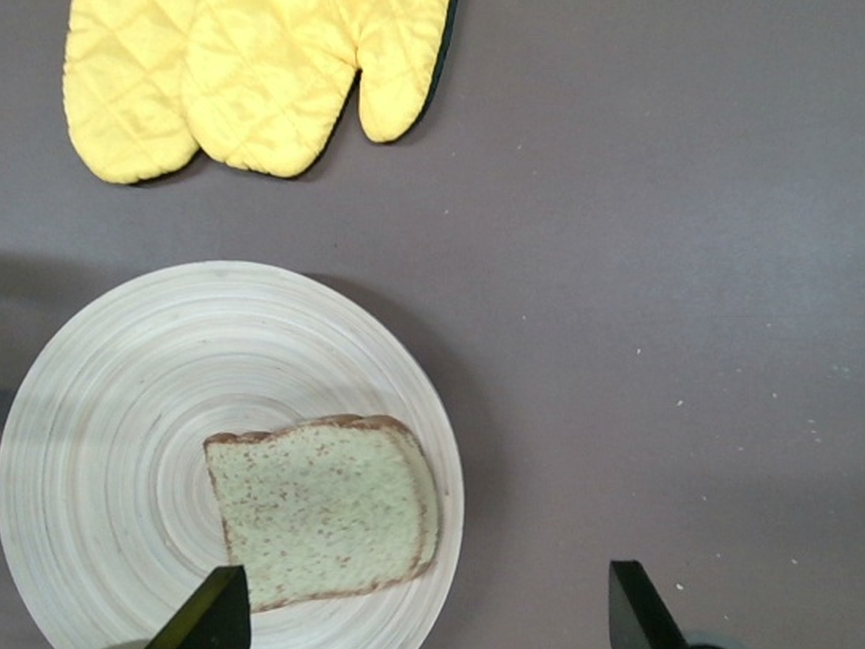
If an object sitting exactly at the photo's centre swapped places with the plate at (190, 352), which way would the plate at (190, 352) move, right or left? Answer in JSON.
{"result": "right"}
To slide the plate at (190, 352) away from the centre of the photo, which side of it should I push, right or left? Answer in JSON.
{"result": "right"}
